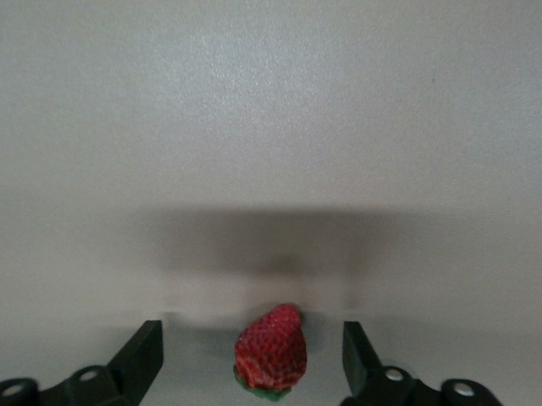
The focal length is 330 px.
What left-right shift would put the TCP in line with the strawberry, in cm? right: 1.0
